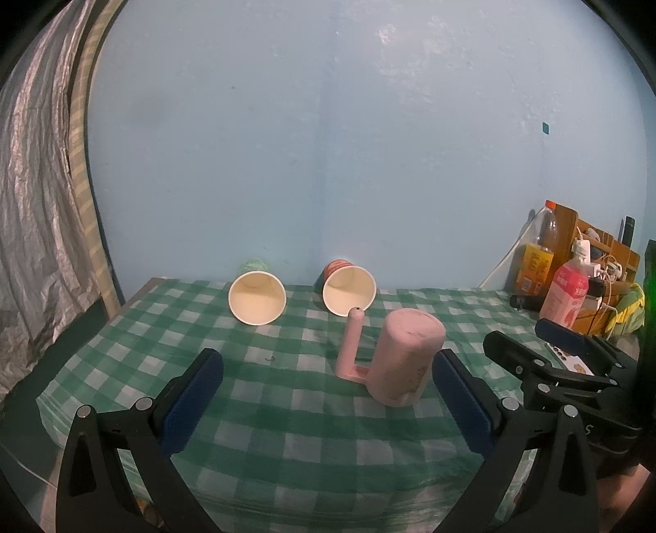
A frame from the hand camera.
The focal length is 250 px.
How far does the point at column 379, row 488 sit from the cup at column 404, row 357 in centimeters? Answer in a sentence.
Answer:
distance from the cup at column 404, row 357 to the point at column 379, row 488 is roughly 12.9 centimetres
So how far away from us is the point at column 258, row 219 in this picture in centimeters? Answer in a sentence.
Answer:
Measured from the camera, the point at column 258, row 219 is 44.7 centimetres away.
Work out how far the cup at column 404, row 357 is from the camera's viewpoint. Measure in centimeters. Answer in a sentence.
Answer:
In camera coordinates, the cup at column 404, row 357 has a depth of 22.3 centimetres.
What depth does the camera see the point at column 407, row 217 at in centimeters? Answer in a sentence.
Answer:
The point at column 407, row 217 appears at a camera distance of 46.6 centimetres.
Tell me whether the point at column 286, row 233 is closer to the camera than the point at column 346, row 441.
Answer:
No.
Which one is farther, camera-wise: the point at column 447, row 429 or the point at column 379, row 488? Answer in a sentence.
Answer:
Of the point at column 447, row 429 and the point at column 379, row 488, the one sitting further away is the point at column 447, row 429.
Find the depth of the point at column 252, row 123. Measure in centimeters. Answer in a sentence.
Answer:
The depth of the point at column 252, row 123 is 37.0 centimetres.
